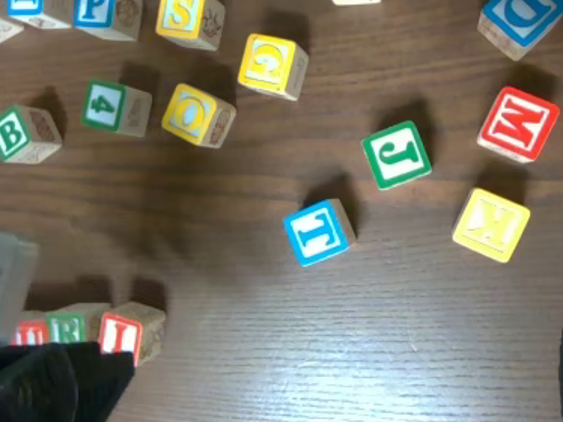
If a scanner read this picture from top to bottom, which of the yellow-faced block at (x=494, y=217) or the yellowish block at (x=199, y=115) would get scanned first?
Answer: the yellowish block
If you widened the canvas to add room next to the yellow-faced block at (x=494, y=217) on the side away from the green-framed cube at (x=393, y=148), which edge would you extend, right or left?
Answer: right
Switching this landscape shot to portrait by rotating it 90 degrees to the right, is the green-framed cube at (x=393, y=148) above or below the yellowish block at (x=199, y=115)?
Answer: below
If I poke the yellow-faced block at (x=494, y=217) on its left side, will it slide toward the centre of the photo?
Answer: no
